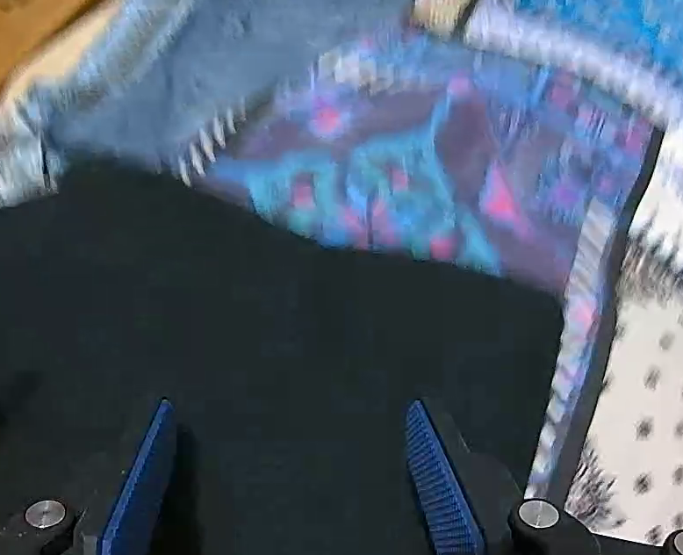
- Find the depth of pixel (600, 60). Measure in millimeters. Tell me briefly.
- Pixel (600, 60) sits 257mm from the camera.
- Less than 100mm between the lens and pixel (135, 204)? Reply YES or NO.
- NO
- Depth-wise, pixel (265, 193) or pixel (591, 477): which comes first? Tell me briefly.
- The nearer to the camera, of pixel (265, 193) and pixel (591, 477), is pixel (591, 477).
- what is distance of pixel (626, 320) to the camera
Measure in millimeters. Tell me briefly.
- Pixel (626, 320) sits 195mm from the camera.
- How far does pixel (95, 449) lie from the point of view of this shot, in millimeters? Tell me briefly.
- The range from the camera to pixel (95, 449) is 137mm.
